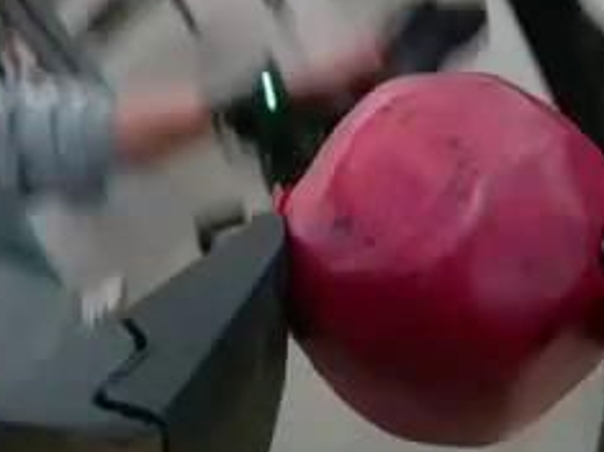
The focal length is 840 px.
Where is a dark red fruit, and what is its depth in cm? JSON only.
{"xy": [451, 252], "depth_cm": 9.3}
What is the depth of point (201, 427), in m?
0.068
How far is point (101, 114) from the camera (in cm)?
79.5
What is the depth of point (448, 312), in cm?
9.3
